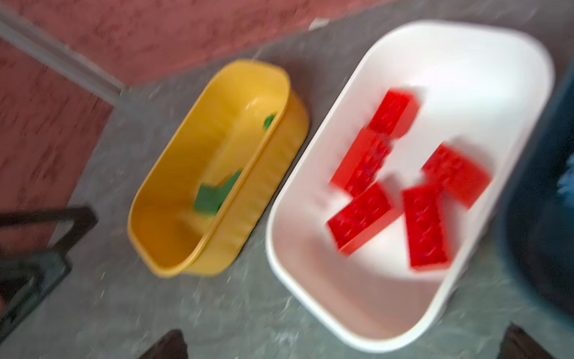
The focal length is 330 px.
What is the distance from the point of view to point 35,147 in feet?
2.48

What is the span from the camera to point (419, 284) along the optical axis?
25.8 cm

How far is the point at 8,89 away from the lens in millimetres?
727

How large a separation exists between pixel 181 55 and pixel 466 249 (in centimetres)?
65.4

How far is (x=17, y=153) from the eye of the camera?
0.74m

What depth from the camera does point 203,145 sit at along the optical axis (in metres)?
0.48

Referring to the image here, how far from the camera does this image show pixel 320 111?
410 mm

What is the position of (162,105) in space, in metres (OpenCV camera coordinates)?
(-0.233, -0.136, 0.677)

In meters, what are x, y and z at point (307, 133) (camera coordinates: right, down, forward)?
(0.028, -0.054, 0.409)

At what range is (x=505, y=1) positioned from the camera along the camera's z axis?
1.005 feet

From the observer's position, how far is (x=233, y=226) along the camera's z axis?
0.37 metres

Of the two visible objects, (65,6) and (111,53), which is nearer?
(65,6)

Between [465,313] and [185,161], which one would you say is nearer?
[465,313]

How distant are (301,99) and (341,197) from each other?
16.5 cm

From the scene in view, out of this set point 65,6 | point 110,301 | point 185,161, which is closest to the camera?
point 185,161

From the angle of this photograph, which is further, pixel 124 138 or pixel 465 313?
pixel 124 138

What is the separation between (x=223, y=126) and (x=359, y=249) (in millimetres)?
277

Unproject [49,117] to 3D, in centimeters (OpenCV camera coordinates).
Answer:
(-49.1, -12.5, 77.7)

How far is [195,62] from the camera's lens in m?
0.70

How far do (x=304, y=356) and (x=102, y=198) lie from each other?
0.51 metres

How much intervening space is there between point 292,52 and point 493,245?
1.236 ft

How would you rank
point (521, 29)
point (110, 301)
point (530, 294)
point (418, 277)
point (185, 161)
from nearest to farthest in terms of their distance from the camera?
point (530, 294) → point (418, 277) → point (521, 29) → point (185, 161) → point (110, 301)

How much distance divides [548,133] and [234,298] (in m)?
0.33
